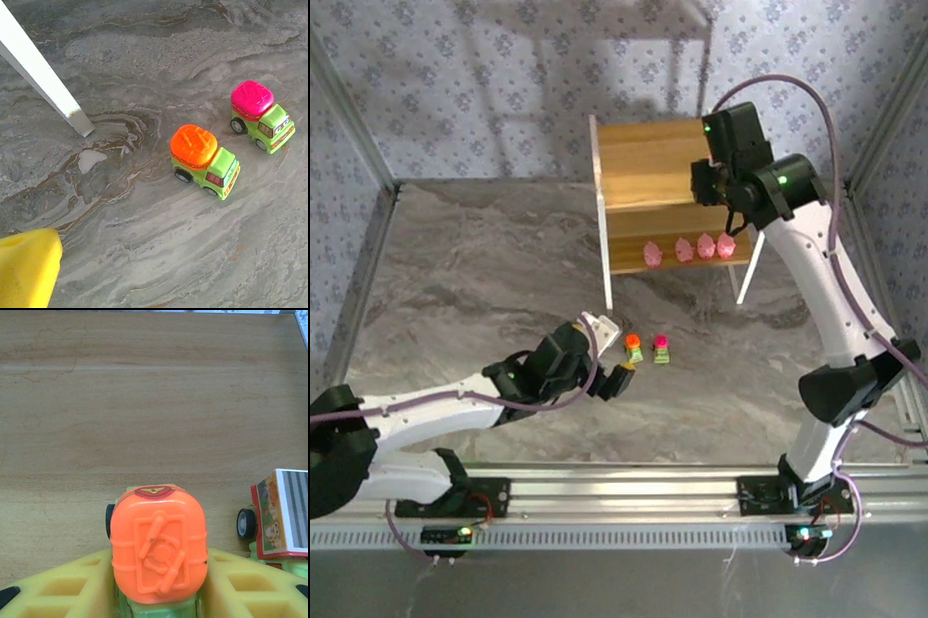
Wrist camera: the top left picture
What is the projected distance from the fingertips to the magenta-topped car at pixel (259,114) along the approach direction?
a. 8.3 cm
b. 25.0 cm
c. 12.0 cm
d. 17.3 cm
c
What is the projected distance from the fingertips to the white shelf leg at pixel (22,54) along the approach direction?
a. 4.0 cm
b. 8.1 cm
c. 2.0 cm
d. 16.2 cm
b
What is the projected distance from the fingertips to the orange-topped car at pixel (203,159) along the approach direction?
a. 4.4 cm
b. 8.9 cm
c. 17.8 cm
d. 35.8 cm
b
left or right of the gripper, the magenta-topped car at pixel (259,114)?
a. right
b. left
a
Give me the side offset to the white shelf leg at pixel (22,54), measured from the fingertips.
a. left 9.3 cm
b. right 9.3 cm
a
